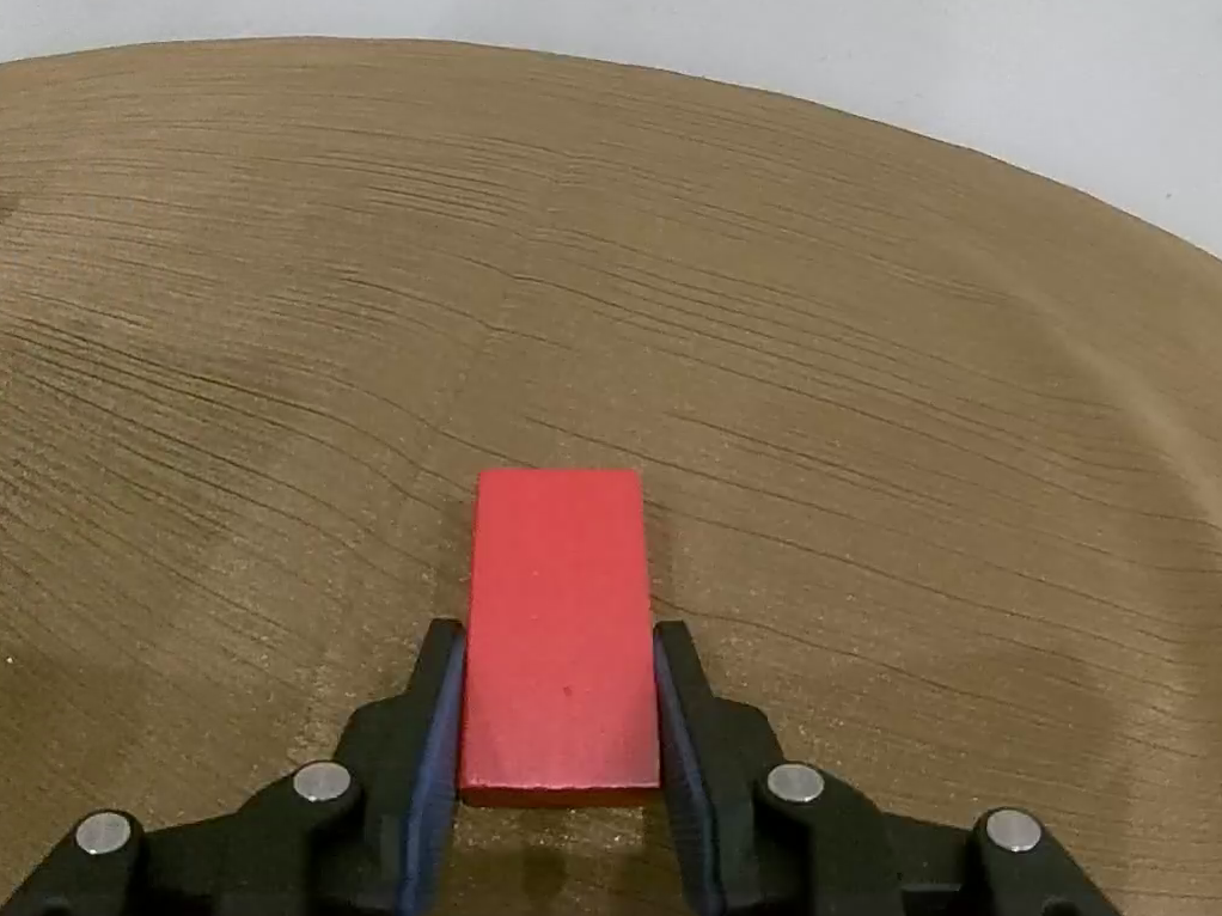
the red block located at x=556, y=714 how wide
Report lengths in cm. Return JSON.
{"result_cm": 3.0}
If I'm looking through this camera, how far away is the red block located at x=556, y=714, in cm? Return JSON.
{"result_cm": 10.9}
